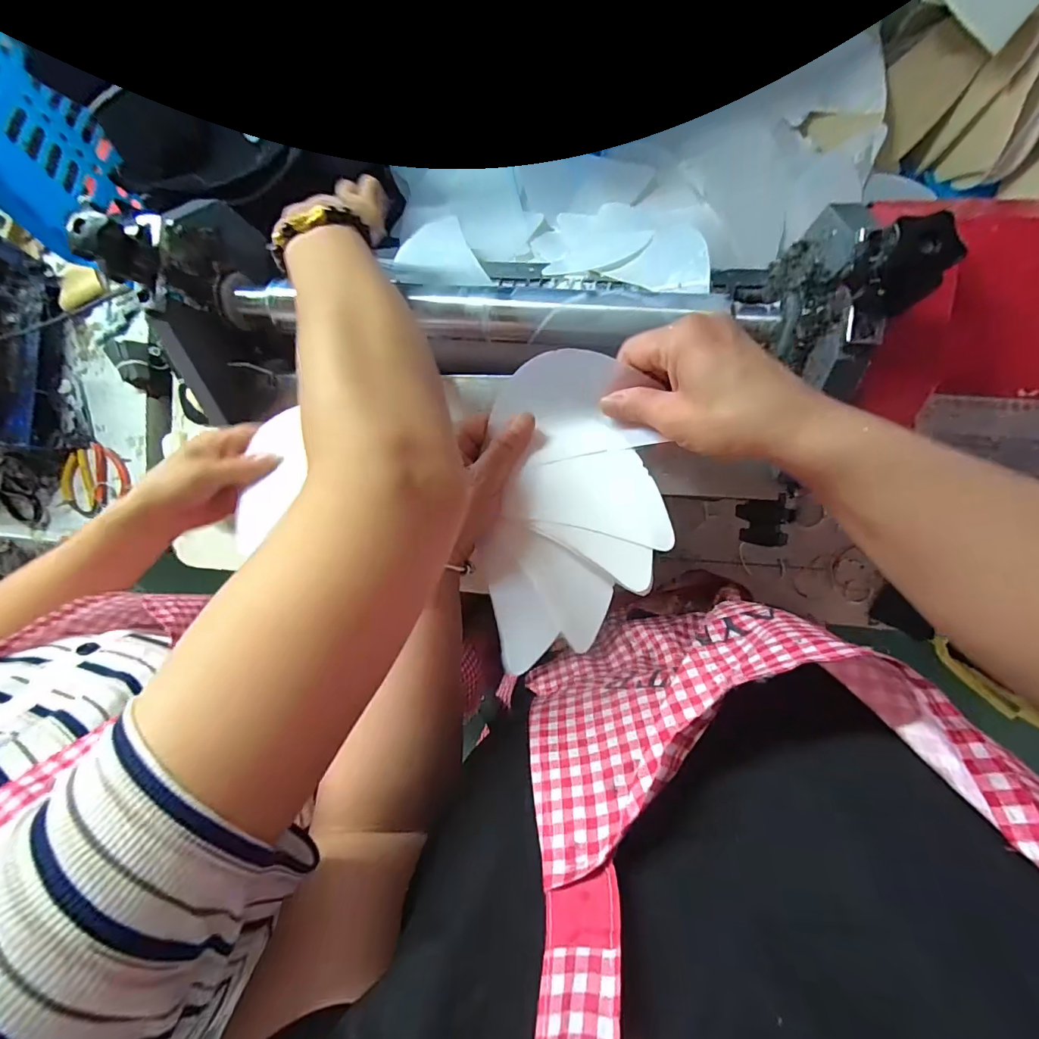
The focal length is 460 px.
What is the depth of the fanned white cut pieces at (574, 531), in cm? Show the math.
Edge pixels: (556, 350), (521, 675)
True size ≈ 22.6 cm
Size in pixels = √((556 - 521)² + (675 - 350)²) = 327 px
Depth = focal length · true size / size in pixels = 460 · 22.6 / 327 = 31.8 cm
